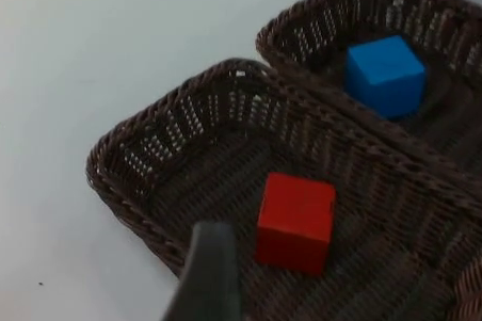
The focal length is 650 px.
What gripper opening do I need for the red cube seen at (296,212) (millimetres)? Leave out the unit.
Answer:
49
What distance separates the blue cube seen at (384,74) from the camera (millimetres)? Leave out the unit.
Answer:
555
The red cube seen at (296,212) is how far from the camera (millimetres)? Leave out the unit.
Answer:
466
